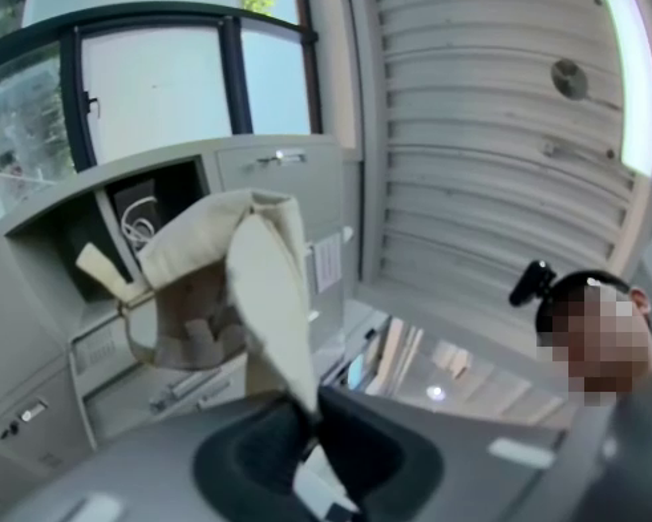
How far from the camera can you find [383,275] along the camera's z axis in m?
2.083

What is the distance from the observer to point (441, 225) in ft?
4.941

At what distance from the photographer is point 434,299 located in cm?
168.6

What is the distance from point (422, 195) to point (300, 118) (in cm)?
110.2

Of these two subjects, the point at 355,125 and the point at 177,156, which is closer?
the point at 177,156

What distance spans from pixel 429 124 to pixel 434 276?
1233 mm

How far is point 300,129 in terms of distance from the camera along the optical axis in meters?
1.392

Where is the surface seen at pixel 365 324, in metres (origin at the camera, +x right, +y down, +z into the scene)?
(0.561, 0.873, 2.651)

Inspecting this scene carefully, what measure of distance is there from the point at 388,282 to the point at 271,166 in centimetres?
176.4

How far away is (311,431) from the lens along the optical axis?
0.083 metres

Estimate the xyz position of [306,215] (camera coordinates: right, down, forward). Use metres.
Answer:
(-0.062, -0.144, 0.628)

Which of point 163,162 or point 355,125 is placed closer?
point 163,162

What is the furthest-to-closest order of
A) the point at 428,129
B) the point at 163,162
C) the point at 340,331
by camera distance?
the point at 428,129 > the point at 340,331 > the point at 163,162

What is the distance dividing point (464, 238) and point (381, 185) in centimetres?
77.7

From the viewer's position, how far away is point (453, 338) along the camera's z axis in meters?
1.435

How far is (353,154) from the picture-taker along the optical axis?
141.4 cm

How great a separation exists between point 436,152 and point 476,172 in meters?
0.313

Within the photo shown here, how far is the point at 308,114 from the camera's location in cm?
139.3

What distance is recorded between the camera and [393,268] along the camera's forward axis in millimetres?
1970

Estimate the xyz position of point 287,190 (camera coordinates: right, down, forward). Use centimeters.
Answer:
(-10.6, -20.0, 55.0)

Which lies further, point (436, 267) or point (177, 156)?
point (436, 267)

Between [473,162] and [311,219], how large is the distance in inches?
51.34

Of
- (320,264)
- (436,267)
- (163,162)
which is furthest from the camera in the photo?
(436,267)
